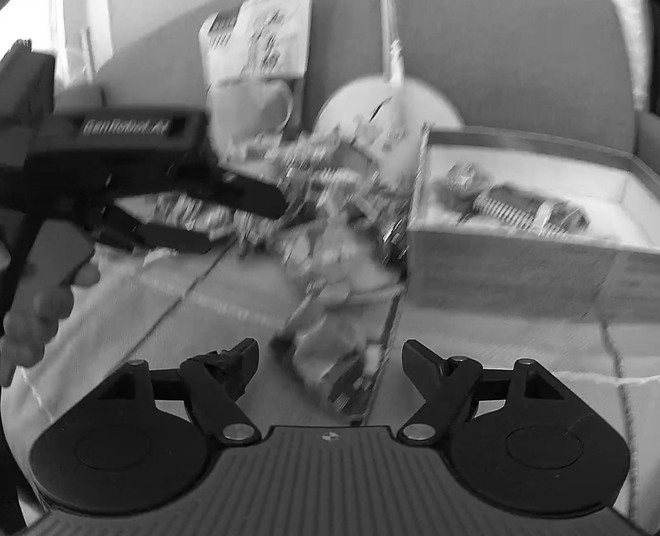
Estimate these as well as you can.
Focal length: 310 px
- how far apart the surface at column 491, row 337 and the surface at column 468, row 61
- around 27.9 cm
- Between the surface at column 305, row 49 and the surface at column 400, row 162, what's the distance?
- around 17.9 cm
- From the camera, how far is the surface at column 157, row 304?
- around 26.0 cm
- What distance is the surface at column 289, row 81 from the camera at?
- around 30.9 cm
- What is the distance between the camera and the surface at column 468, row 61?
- around 24.6 cm
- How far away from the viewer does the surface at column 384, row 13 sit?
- around 24.4 cm
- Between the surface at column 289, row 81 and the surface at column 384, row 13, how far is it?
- around 13.9 cm
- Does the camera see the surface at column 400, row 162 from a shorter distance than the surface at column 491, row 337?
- no
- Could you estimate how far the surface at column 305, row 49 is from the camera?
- around 29.1 cm
